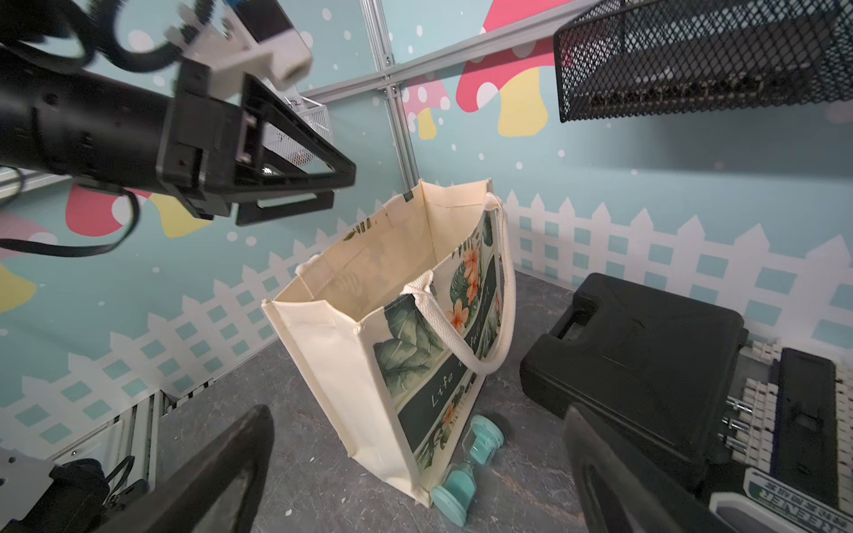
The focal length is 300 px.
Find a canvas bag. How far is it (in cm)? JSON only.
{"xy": [392, 324], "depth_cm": 26.7}
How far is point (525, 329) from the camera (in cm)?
53.0
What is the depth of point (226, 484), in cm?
7.6
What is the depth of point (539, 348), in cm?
40.9
